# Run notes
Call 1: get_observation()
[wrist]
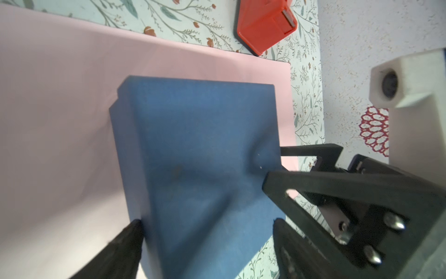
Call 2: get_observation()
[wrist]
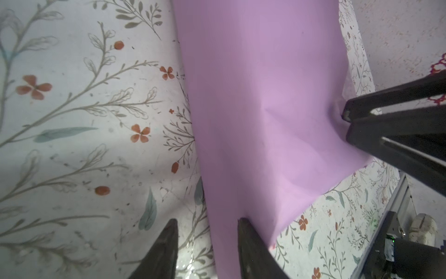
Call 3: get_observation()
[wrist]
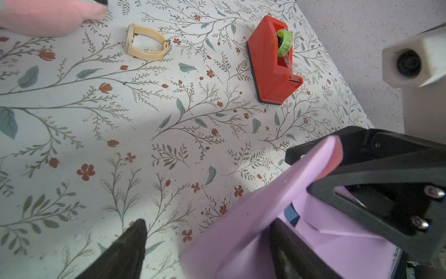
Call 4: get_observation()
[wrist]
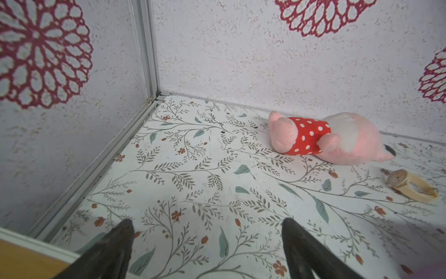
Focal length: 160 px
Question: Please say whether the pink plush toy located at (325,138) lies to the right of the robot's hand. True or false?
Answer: True

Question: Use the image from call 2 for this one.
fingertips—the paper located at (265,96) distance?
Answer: About 7.8 centimeters

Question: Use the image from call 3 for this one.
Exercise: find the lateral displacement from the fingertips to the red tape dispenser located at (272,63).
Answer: Right 12.2 centimeters

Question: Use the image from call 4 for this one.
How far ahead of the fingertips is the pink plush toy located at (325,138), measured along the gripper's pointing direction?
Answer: About 16.0 centimeters

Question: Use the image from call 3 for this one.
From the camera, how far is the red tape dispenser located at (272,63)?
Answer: About 29.2 centimeters

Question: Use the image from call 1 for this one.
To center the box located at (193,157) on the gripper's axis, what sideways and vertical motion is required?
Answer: Left 0.9 centimeters, then up 3.9 centimeters

